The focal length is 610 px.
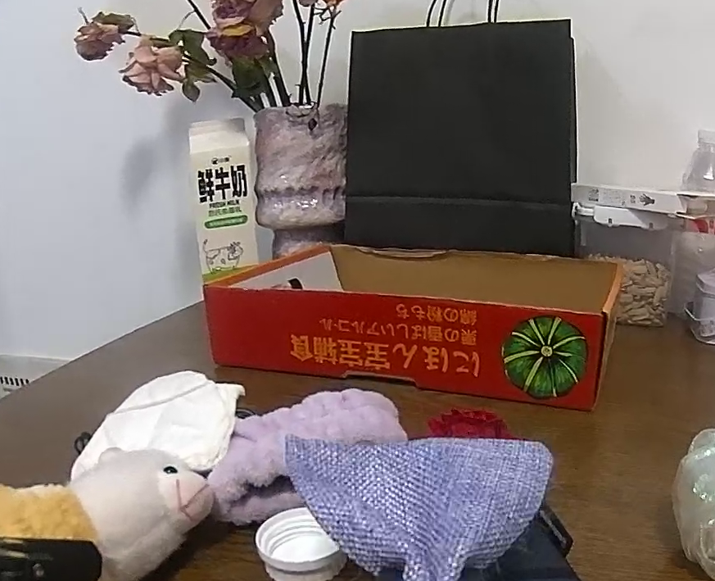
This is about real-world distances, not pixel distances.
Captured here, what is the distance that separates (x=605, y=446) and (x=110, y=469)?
0.919 feet

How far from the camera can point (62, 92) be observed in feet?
3.260

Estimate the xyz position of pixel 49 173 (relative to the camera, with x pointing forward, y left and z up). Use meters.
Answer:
(1.042, 0.581, 0.251)

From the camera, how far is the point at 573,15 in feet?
2.154

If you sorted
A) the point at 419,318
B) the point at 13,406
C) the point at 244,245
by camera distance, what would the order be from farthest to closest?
1. the point at 244,245
2. the point at 13,406
3. the point at 419,318

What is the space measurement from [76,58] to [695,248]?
1021 millimetres

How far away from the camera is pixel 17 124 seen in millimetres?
1058

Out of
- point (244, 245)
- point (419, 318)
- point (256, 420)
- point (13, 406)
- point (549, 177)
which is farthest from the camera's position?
point (244, 245)

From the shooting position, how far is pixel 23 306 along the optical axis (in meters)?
1.154

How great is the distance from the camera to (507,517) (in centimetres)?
14.6

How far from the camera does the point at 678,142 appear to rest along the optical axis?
637mm

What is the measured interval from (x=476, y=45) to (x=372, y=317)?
13.74 inches

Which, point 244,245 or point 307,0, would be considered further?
point 244,245

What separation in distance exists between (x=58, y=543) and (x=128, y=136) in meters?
0.894

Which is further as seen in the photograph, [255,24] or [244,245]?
[244,245]

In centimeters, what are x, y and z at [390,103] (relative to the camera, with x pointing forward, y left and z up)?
(66.1, -3.2, 21.1)

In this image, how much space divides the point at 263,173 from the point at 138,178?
0.346 m

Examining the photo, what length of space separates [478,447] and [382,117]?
0.552m

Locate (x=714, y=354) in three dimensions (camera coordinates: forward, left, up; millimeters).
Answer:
(503, -334, -46)

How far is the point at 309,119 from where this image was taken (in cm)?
68.8

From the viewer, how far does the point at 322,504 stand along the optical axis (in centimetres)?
14.9

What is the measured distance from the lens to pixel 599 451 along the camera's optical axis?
332 mm
